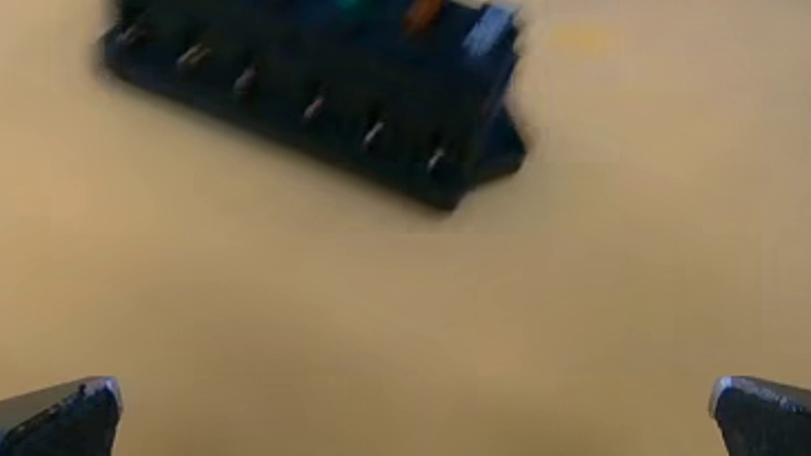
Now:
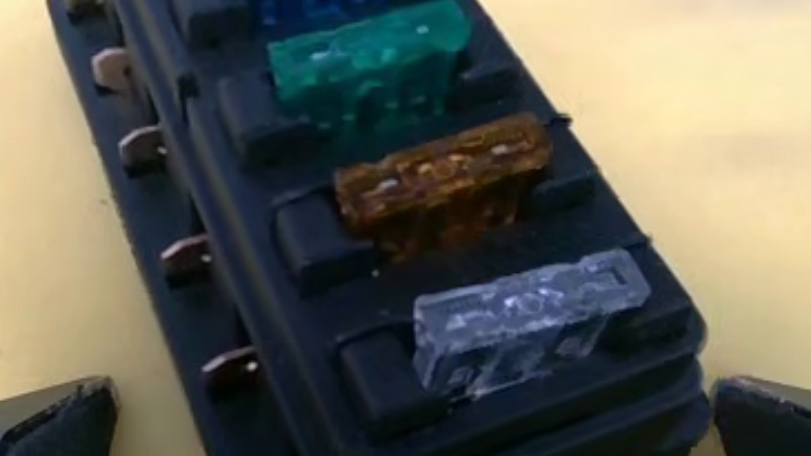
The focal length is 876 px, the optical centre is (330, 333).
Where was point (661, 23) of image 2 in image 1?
out of view
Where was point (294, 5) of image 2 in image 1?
out of view
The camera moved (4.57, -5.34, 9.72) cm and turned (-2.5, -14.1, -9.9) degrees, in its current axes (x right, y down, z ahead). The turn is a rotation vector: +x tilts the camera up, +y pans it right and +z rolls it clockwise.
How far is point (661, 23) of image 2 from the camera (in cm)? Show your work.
Same point in image 1: out of view, so can't triangulate
Depth by eye ≈ 14.2 cm
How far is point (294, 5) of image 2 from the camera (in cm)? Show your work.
Same point in image 1: out of view, so can't triangulate
Depth by eye ≈ 10.1 cm
